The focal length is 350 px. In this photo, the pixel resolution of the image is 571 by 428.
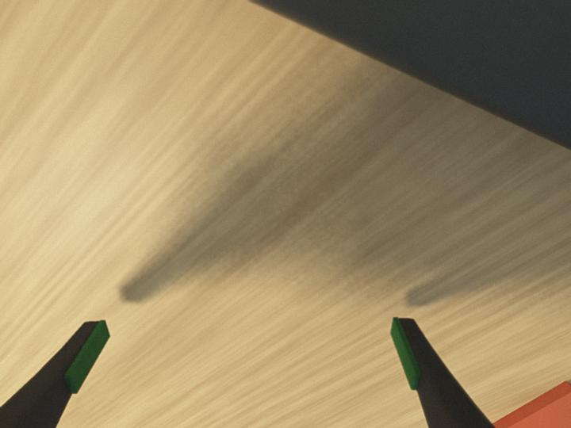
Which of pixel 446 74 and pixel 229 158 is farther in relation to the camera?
pixel 229 158

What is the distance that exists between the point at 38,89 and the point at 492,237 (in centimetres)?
12.0

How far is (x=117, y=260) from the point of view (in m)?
0.101

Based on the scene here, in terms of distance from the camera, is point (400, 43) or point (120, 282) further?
point (120, 282)

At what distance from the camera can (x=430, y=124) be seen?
8.1 cm

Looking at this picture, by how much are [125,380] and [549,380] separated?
153mm

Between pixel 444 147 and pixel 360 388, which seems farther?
pixel 360 388

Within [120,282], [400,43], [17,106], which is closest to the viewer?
[400,43]

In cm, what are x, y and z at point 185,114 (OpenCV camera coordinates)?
(-2.3, -2.3, 8.1)

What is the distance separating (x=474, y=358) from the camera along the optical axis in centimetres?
11.9

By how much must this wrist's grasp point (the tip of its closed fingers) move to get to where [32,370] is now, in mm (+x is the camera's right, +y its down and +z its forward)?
(-81, 24, 24)

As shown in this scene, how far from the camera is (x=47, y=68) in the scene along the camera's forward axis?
3.02 inches

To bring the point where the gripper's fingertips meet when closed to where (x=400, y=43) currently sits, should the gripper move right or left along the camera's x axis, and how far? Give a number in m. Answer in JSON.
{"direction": "right", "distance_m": 0.025}

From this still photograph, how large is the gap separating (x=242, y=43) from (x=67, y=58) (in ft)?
0.126

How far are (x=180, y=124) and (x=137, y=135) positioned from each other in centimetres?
1.1

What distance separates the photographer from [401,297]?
4.19 inches

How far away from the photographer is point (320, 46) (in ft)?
0.242

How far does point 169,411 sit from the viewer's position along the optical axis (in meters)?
0.136

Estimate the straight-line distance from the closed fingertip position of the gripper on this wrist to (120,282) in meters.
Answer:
0.042

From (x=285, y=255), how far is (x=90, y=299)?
64mm

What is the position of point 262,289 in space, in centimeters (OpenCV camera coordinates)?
(-0.7, 2.3, 10.6)

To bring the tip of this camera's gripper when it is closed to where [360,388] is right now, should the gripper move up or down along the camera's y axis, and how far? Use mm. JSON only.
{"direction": "down", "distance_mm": 31}

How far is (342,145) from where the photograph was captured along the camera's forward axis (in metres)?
0.084

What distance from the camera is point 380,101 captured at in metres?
0.079

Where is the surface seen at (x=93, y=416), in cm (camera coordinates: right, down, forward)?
(-7.6, 8.1, 13.8)

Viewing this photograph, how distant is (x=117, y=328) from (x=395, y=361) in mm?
95

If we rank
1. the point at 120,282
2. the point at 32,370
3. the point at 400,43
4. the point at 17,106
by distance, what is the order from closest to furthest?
the point at 400,43 < the point at 17,106 < the point at 120,282 < the point at 32,370
